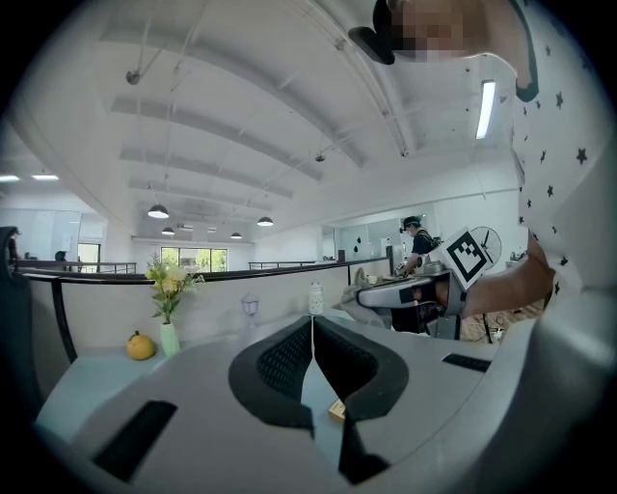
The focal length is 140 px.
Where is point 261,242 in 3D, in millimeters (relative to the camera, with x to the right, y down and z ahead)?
(-1931, -130, 5745)

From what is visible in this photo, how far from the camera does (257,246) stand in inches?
227.64

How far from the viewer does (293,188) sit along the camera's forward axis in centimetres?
507.0

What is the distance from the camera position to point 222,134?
225.4 cm

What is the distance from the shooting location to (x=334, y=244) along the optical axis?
5108 millimetres

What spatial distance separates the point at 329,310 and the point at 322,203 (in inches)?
167.98

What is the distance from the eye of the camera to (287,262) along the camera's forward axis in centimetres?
519.2

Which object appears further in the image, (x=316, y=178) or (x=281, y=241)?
(x=281, y=241)

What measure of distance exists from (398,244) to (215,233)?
6862 millimetres

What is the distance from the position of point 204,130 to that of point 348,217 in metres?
4.15

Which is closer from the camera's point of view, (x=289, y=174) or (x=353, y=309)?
(x=353, y=309)

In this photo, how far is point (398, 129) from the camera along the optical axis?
2072 millimetres

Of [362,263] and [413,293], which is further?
[362,263]

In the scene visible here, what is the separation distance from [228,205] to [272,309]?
5.73 metres

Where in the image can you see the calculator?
(337, 410)

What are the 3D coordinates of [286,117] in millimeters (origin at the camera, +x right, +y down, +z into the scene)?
(-427, -2455, 2220)

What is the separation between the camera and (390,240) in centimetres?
455.0

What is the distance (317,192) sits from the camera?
4814 mm
